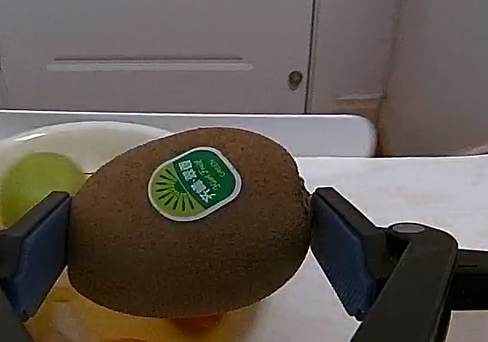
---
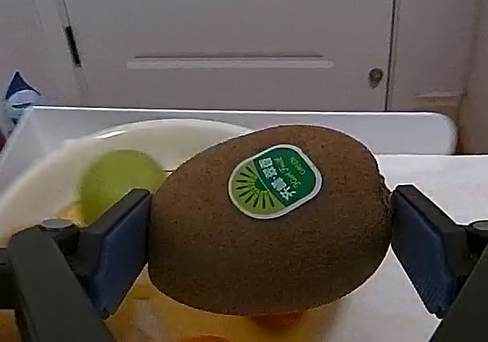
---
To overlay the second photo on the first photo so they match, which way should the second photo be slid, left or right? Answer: left
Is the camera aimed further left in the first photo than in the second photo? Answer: no
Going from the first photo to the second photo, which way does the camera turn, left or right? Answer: left
